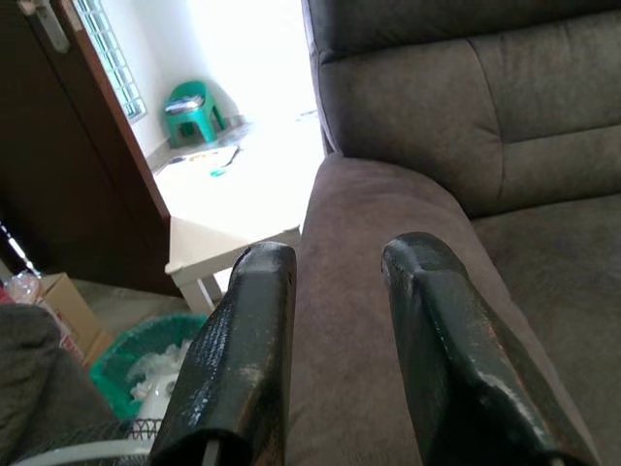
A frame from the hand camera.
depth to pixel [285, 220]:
1.000 metres.
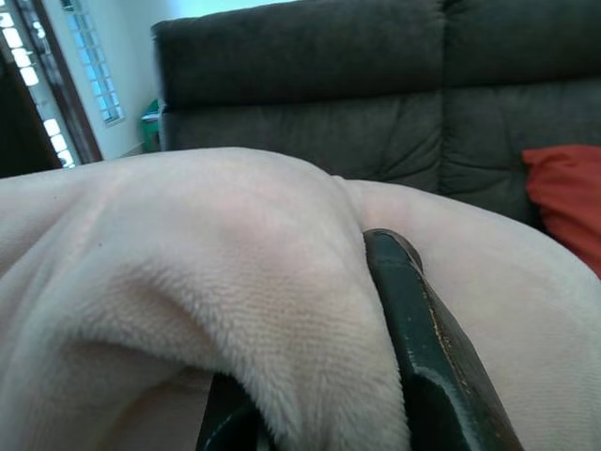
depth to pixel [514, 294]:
0.083 metres.
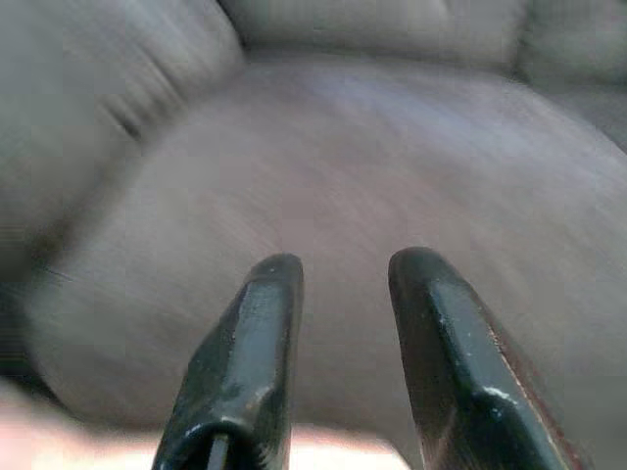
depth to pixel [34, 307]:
0.251 metres.
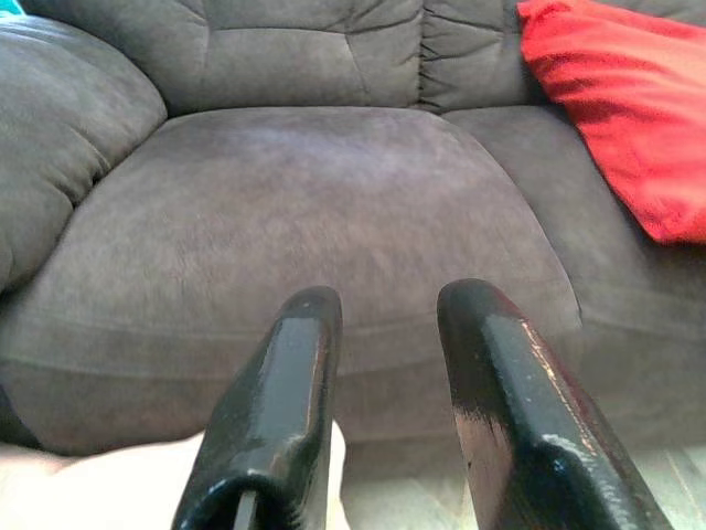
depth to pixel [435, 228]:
0.423 metres.
